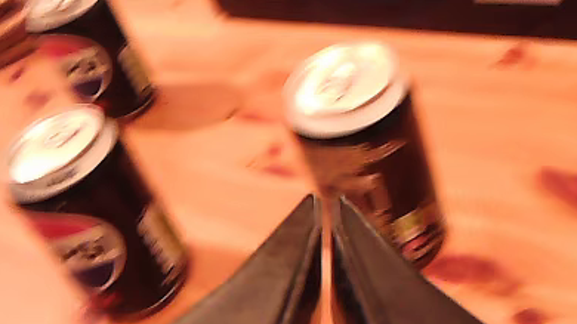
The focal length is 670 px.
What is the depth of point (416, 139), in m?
0.317
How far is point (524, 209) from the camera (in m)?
0.365
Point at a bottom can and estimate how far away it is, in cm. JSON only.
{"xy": [76, 182], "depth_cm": 32.6}
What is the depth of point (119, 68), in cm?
53.4
